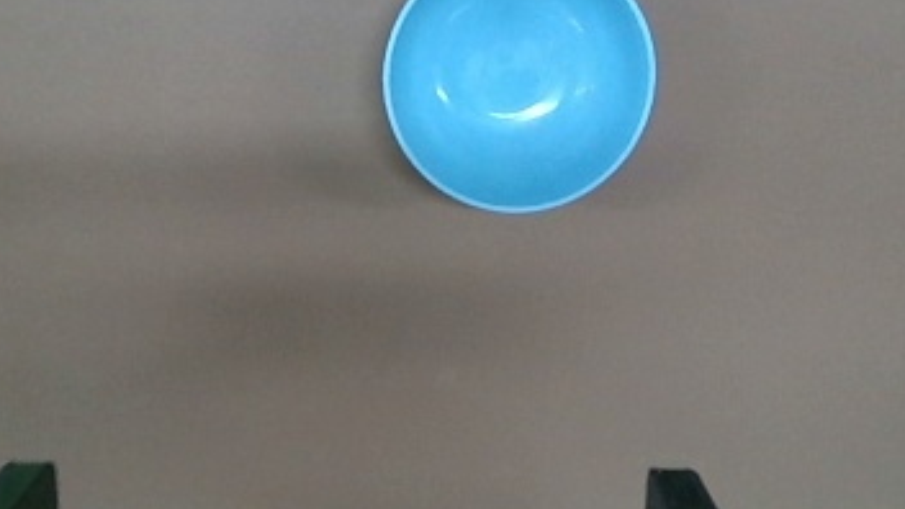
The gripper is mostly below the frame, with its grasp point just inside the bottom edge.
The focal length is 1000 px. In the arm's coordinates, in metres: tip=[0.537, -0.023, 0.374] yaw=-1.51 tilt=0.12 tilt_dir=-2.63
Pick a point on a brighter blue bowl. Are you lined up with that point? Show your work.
Brighter blue bowl: pixel (523, 57)
Going straight down, the gripper lands at: (362, 92)
Error right in the picture ≈ 0.085 m
Error up in the picture ≈ 0.018 m
Picture right, in the arm's axes = (cos(yaw), sin(yaw)) = (cos(-1.51), sin(-1.51)) = (0.061, -0.998)
Picture up, in the arm's axes = (-sin(yaw), cos(yaw)) = (0.998, 0.061)
Move = error right * picture right + error up * picture up = 0.085 * (0.061, -0.998) + 0.018 * (0.998, 0.061) = (0.023, -0.084) m
Target = tip + move = (0.537, -0.023) + (0.023, -0.084) = (0.560, -0.107) m
Distance to move = sqrt(0.023^2 + (-0.084)^2) = 0.087 m
Lined up (within 0.02 m)? 0.087 >= 0.02, so no
